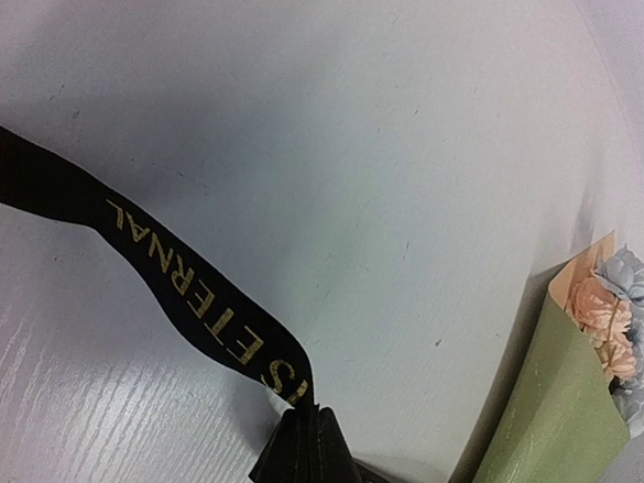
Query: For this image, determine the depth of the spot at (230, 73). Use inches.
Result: The spot at (230, 73) sits about 5.0 inches away.
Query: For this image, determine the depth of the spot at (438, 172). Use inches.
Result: The spot at (438, 172) sits about 7.2 inches away.
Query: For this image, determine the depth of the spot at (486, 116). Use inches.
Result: The spot at (486, 116) sits about 7.9 inches away.
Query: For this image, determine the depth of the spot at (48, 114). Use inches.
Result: The spot at (48, 114) sits about 3.8 inches away.
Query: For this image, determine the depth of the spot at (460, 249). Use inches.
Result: The spot at (460, 249) sits about 7.8 inches away.
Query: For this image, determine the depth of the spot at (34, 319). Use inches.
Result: The spot at (34, 319) sits about 4.0 inches away.
